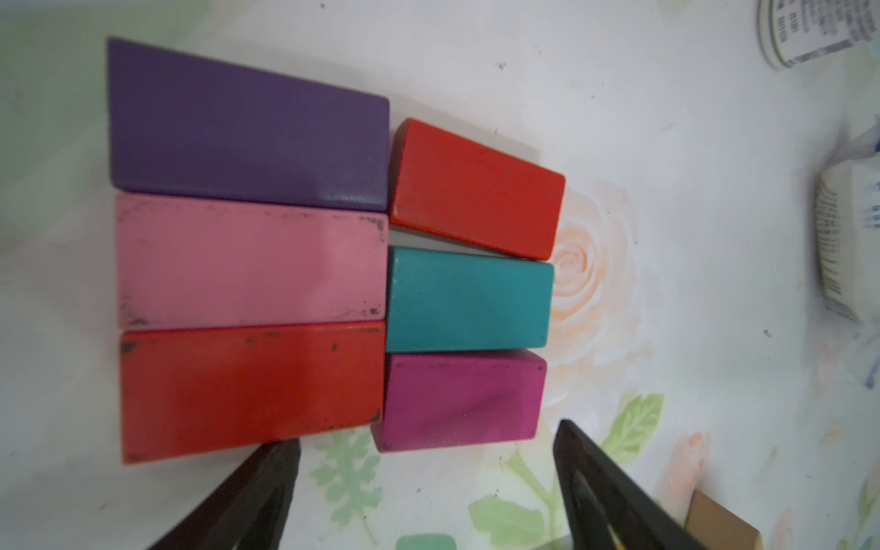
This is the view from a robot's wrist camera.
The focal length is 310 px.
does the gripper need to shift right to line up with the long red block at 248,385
no

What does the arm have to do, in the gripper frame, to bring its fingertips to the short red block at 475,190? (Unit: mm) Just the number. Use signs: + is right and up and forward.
(15, 64, 36)

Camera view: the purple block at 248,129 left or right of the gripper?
left

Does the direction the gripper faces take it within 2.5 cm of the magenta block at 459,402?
yes

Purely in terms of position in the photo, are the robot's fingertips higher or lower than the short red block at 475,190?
lower

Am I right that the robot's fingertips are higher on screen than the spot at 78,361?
no

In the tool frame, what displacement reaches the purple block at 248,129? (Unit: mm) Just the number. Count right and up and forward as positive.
(-42, 82, 15)

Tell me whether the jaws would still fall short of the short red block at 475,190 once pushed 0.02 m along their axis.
yes

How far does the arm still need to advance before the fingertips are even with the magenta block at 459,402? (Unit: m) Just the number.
0.010

